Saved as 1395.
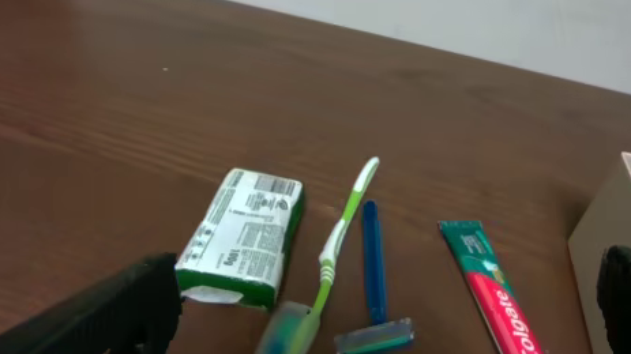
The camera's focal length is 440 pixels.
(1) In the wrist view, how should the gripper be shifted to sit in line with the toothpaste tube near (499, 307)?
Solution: To center the toothpaste tube near (499, 307) on the tool axis, the gripper moves 7.2 cm right and 14.8 cm down.
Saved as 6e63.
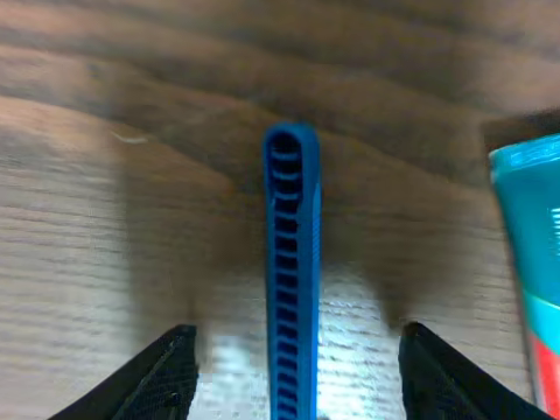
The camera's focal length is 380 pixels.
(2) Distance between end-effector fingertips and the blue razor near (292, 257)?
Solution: From the end effector fingertips to the blue razor near (292, 257) it is 2.3 cm.
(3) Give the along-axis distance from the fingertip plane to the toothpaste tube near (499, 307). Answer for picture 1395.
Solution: Ignoring sideways offset, the toothpaste tube near (499, 307) is ahead of the fingertips along the approach axis by 11.9 cm.
